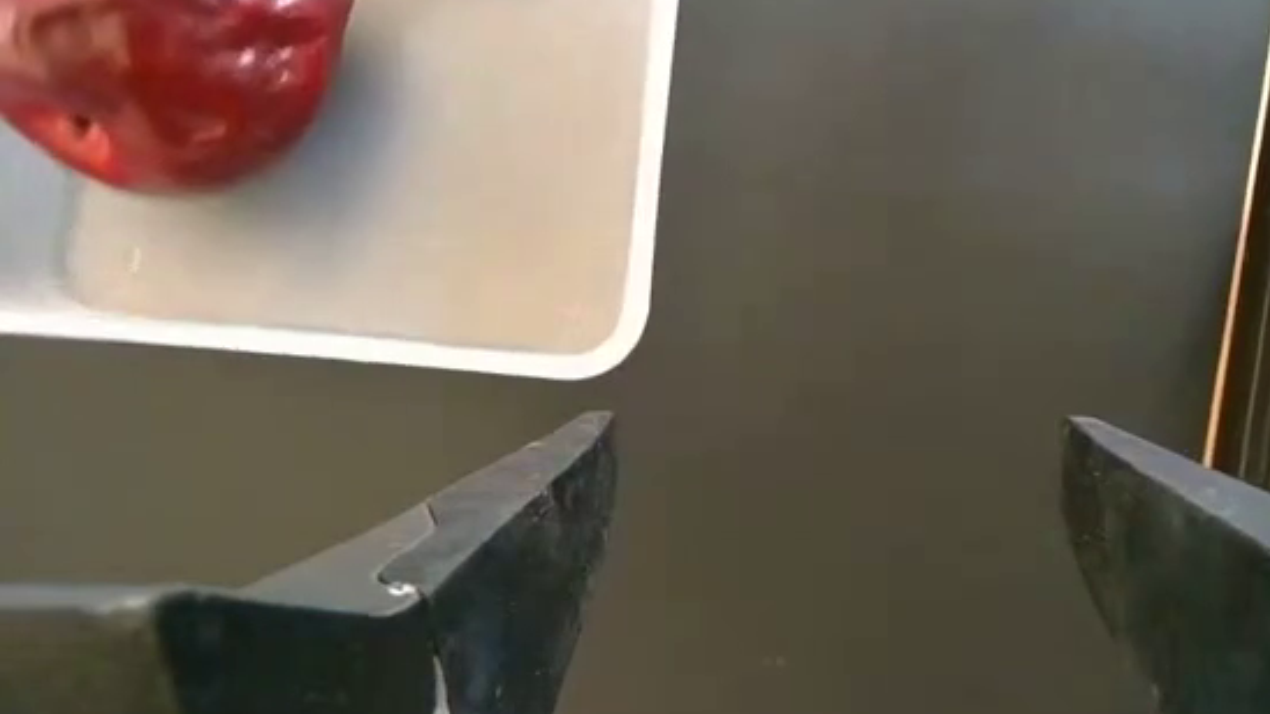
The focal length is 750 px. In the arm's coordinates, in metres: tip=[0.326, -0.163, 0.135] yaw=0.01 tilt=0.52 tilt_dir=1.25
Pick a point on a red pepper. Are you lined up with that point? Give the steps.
Red pepper: pixel (170, 54)
Where the gripper would land: (702, 441)
Gap right in the image ~ -0.128 m
Gap up in the image ~ 0.086 m
Image right, in the arm's axes = (cos(yaw), sin(yaw)) = (cos(0.01), sin(0.01)) = (1.000, 0.010)
Image up, in the arm's axes = (-sin(yaw), cos(yaw)) = (-0.010, 1.000)
Move = gap right * image right + gap up * image up = -0.128 * (1.000, 0.010) + 0.086 * (-0.010, 1.000) = (-0.129, 0.085) m
Goal = tip + move = (0.326, -0.163) + (-0.129, 0.085) = (0.197, -0.078) m
Distance to move = sqrt((-0.129)**2 + 0.085**2) = 0.154 m
Lined up (within 0.02 m)? 0.154 >= 0.02, so no
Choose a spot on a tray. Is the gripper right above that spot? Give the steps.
Tray: pixel (439, 244)
Where the gripper would land: (702, 441)
Gap right in the image ~ -0.082 m
Gap up in the image ~ 0.061 m
Image right, in the arm's axes = (cos(yaw), sin(yaw)) = (cos(0.01), sin(0.01)) = (1.000, 0.010)
Image up, in the arm's axes = (-sin(yaw), cos(yaw)) = (-0.010, 1.000)
Move = gap right * image right + gap up * image up = -0.082 * (1.000, 0.010) + 0.061 * (-0.010, 1.000) = (-0.083, 0.060) m
Goal = tip + move = (0.326, -0.163) + (-0.083, 0.060) = (0.243, -0.103) m
Distance to move = sqrt((-0.083)**2 + 0.060**2) = 0.102 m
Lined up (within 0.02 m)? 0.102 >= 0.02, so no
